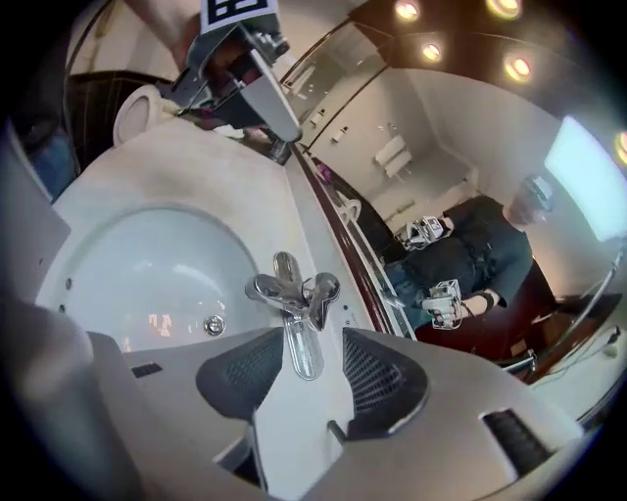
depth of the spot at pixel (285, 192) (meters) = 0.568
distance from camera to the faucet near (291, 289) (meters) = 0.208
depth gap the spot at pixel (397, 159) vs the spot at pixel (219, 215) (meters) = 1.057
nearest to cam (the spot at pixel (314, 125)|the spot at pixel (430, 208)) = spot at pixel (314, 125)
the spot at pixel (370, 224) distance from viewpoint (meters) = 1.879
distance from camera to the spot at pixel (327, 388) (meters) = 0.216
